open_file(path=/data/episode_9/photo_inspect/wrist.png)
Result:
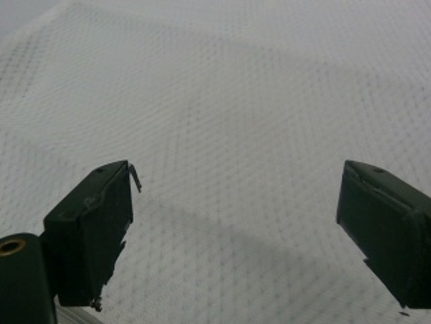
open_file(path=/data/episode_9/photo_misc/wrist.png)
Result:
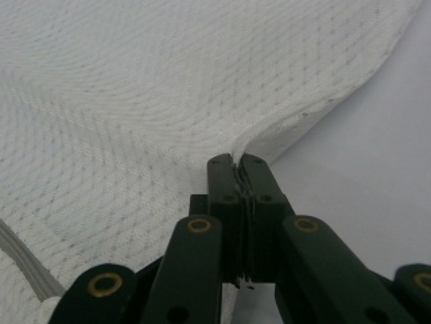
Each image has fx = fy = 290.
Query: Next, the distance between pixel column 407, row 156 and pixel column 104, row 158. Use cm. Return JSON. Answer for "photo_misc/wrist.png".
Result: {"value_cm": 14.1}
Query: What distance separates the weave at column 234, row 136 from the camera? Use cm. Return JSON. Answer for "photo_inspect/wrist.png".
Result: {"value_cm": 21.4}
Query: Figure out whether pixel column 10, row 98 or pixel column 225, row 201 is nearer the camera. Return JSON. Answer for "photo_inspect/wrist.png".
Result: {"value": "pixel column 225, row 201"}
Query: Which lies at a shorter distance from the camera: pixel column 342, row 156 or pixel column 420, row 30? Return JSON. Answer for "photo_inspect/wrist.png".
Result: {"value": "pixel column 342, row 156"}
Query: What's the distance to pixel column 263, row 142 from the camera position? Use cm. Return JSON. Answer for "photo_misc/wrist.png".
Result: {"value_cm": 12.1}
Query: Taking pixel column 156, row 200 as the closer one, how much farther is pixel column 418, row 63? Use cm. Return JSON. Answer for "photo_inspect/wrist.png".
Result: {"value_cm": 5.8}
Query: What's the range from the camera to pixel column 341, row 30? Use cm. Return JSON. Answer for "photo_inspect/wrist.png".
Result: {"value_cm": 27.4}
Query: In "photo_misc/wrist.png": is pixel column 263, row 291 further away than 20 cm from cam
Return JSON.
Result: {"value": false}
